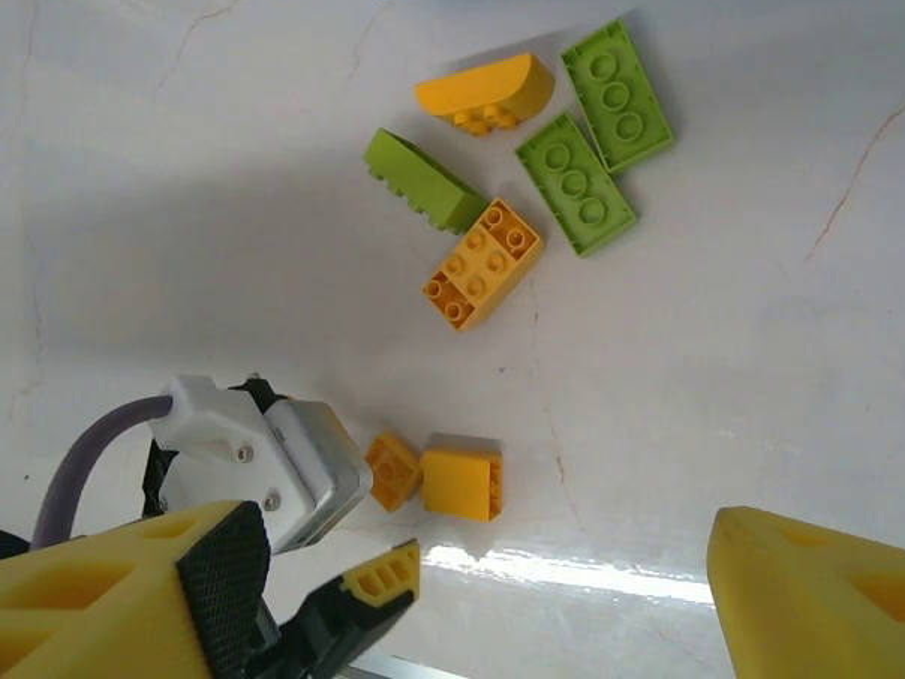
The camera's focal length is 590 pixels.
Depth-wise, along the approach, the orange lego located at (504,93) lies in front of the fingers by 221 mm.
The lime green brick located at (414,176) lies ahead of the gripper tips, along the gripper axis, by 225 mm.
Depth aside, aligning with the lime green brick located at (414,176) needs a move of 35 mm left and 4 mm up.
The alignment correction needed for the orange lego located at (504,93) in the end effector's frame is 9 mm right and 43 mm up.
